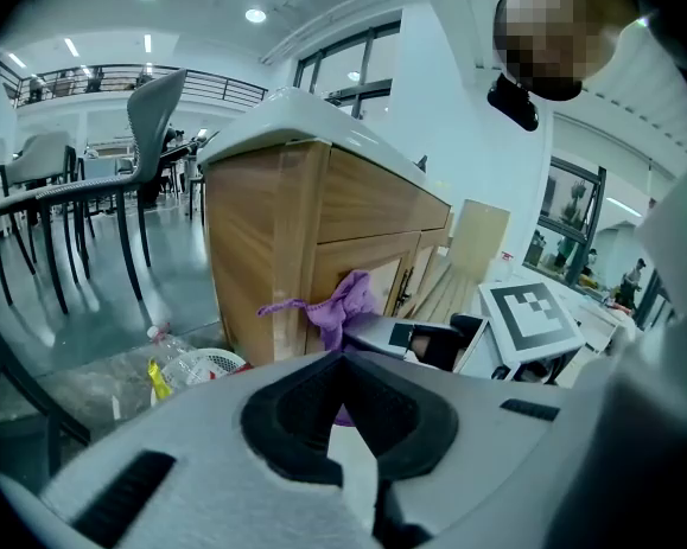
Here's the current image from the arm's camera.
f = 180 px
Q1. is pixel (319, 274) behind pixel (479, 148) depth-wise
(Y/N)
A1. N.

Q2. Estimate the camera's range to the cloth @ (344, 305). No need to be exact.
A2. 0.17 m.

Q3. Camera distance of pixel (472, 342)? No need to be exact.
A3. 0.09 m.

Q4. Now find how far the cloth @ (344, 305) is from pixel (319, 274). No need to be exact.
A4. 0.04 m.

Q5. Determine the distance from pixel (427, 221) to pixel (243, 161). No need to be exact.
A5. 0.34 m.

